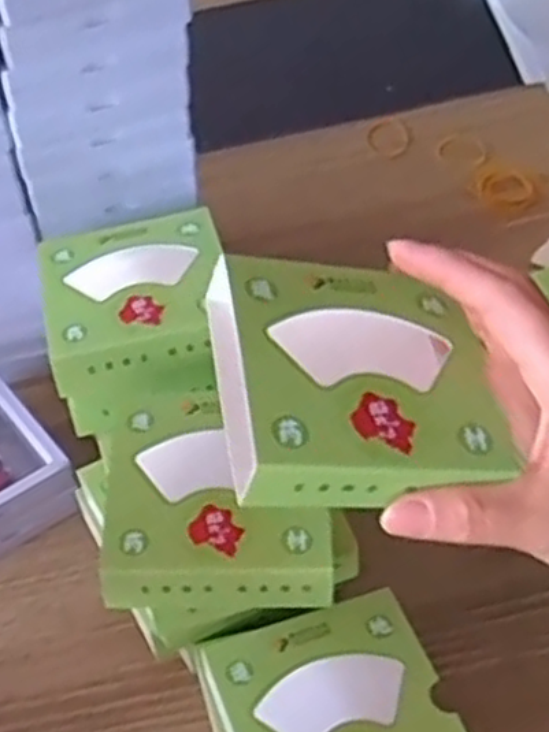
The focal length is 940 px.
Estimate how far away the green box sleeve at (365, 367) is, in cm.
32.2
